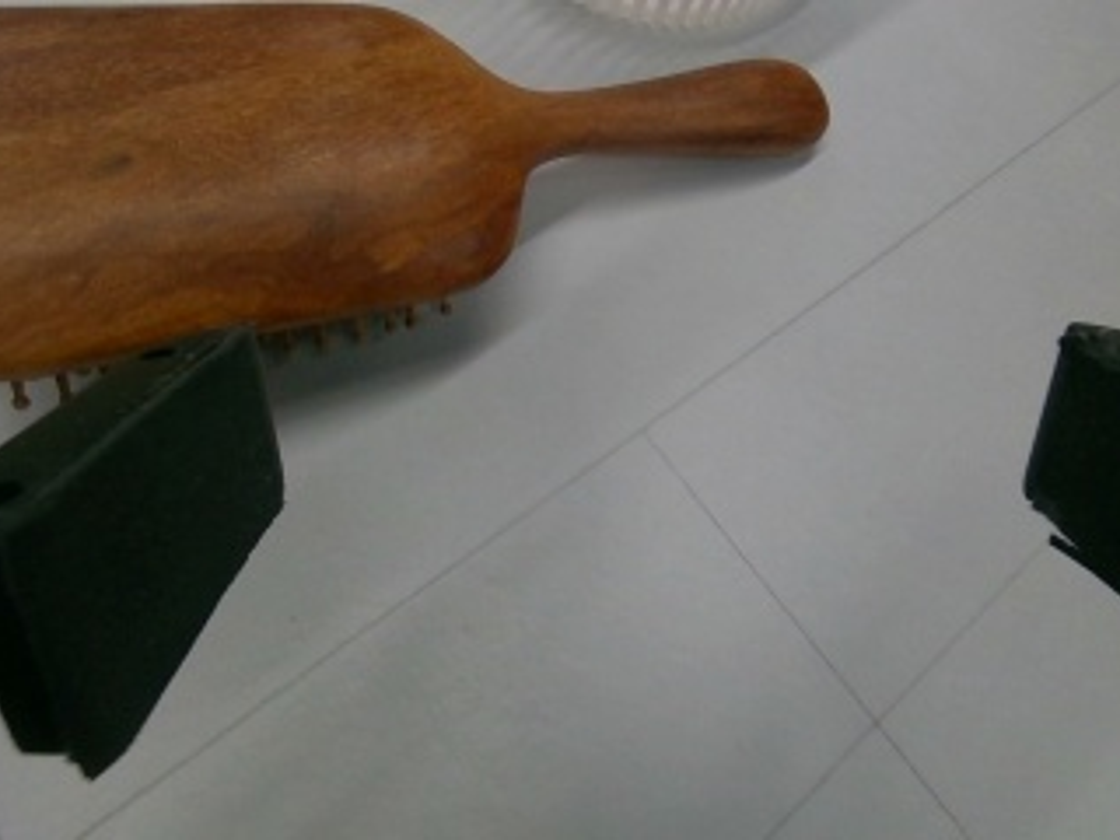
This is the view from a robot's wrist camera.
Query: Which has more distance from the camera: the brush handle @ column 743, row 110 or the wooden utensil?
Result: Seen from the camera, of the wooden utensil and the brush handle @ column 743, row 110 the further one is the brush handle.
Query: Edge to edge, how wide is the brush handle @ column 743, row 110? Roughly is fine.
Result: For the brush handle @ column 743, row 110, the width is 0.02 m.
